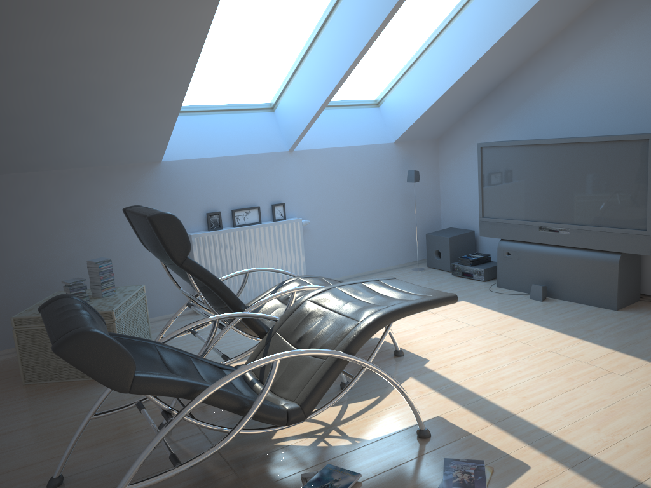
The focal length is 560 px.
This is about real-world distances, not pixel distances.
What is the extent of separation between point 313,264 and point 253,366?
383 centimetres

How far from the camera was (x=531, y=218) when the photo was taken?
17.4 feet

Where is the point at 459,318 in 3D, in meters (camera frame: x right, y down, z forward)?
(1.15, 0.64, 4.82)

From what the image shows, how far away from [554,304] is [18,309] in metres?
4.65

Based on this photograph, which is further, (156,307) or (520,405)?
(156,307)

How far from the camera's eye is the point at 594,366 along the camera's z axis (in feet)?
12.1

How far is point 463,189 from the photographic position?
6.69 m

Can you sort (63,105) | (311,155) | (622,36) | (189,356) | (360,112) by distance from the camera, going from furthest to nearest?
(360,112) > (311,155) > (622,36) > (63,105) > (189,356)

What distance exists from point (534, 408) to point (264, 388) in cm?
166

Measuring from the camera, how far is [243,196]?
571cm

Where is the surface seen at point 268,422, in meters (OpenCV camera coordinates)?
(-0.26, 0.81, 2.55)

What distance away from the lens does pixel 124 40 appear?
358 centimetres

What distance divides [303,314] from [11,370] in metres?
2.69

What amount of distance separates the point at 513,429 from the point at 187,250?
2.04 meters

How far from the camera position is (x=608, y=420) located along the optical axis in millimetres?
3003

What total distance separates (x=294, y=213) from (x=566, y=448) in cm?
383

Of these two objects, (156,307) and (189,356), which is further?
(156,307)

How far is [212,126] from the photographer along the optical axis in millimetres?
5650

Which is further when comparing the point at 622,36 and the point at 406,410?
the point at 622,36

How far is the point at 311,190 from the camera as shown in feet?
20.0

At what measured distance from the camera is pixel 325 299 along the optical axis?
10.6 ft

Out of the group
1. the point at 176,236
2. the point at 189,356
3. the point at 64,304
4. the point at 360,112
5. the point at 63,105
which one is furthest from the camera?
the point at 360,112

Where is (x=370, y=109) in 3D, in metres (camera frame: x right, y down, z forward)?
(0.53, -1.59, 6.66)
